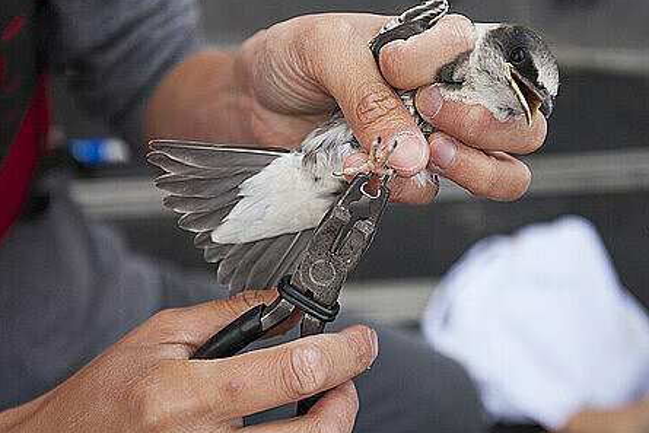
As far as I can tell, the white cloth is 0.910 m from the camera.
Based on the photo, the length of the bird is estimated at 0.163 m.
Taking depth into account, the white cloth at 549,327 and the bird at 311,175 are 0.458 m apart.
